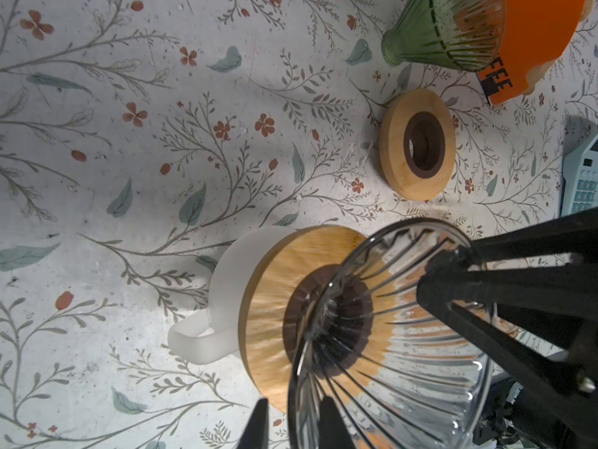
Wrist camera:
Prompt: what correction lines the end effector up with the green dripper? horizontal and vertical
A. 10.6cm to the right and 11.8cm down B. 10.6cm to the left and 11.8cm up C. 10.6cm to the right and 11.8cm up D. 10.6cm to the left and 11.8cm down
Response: C

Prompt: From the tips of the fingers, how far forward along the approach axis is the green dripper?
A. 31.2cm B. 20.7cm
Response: B

